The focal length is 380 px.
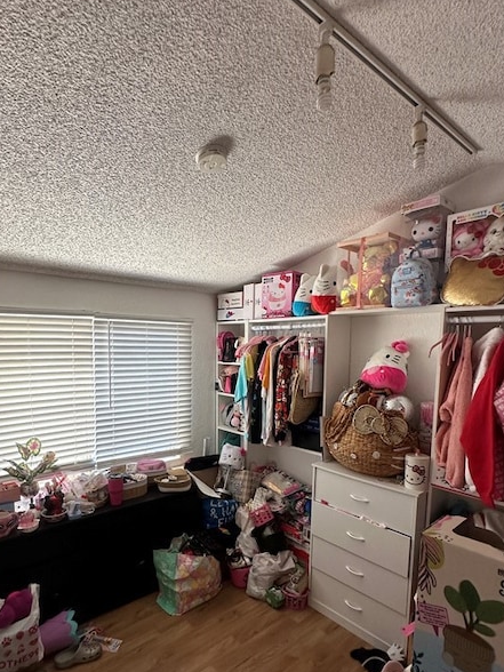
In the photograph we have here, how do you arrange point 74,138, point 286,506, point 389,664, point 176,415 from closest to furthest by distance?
1. point 389,664
2. point 74,138
3. point 286,506
4. point 176,415

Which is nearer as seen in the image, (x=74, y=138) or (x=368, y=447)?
(x=74, y=138)

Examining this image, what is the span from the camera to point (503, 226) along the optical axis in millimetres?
1832

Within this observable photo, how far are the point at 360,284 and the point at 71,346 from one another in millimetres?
1870

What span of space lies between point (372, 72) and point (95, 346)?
211 centimetres

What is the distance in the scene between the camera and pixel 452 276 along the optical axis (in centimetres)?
191

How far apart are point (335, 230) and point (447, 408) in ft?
4.02

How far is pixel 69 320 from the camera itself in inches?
96.4

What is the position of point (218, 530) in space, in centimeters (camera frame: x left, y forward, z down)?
(24, 248, 139)

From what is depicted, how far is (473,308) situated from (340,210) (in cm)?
85

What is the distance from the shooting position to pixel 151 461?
260cm

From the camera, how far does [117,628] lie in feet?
6.20

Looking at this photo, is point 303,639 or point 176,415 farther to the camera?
point 176,415

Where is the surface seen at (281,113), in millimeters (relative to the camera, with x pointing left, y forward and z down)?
(-90, 1410, -735)

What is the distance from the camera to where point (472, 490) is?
164 centimetres

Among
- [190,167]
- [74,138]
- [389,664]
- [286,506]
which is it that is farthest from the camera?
[286,506]

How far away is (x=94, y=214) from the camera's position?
1775mm

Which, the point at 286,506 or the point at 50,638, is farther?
the point at 286,506

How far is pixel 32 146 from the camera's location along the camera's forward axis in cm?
133

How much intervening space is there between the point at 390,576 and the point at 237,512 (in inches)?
42.9

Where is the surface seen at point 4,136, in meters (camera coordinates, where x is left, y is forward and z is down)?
(0.82, 1.27, -0.63)

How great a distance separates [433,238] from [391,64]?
0.96 m

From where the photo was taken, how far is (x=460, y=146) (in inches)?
69.6
